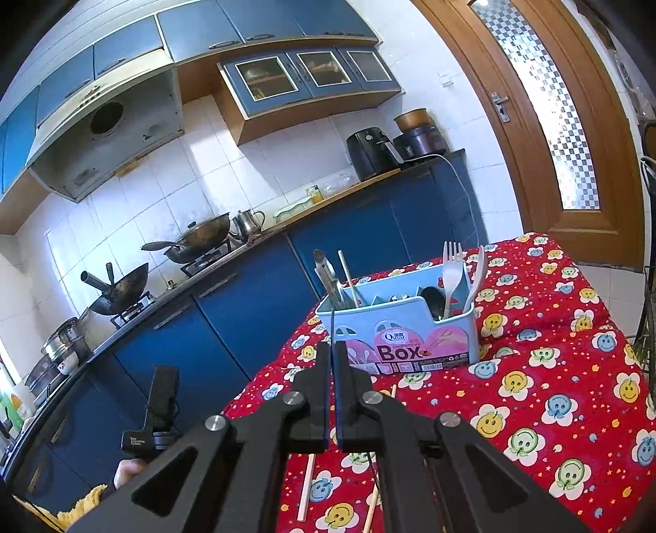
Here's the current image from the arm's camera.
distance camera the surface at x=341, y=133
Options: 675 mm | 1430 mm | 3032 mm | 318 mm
1430 mm
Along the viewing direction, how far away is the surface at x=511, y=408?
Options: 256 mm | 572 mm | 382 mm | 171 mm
171 mm
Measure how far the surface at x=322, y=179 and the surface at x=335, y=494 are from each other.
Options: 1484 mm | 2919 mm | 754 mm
1484 mm
